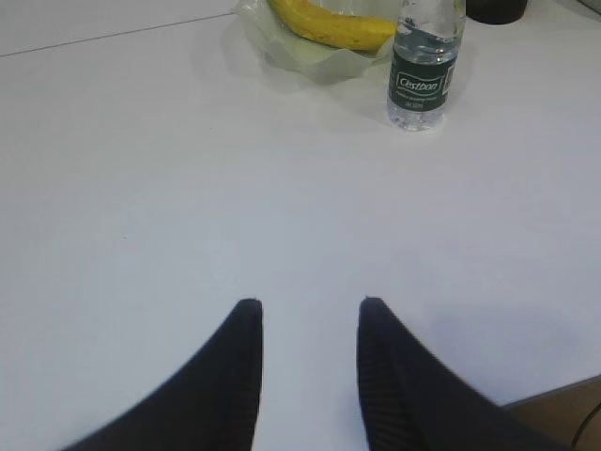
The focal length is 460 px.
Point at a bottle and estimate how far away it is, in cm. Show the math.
Position in the image: (430, 23)
Edge pixels: (393, 56), (452, 68)
Size in pixels = sqrt((452 - 393)**2 + (68 - 56)**2) = 60 px
Real size ~ 5.6 cm
Distance from the camera = focal length * real size / size in pixels = 460 * 5.6 / 60 = 42.9 cm
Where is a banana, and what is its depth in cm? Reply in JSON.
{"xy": [310, 21], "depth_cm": 57.6}
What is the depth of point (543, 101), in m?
0.50
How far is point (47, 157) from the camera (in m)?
0.49
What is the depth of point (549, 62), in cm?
54.3
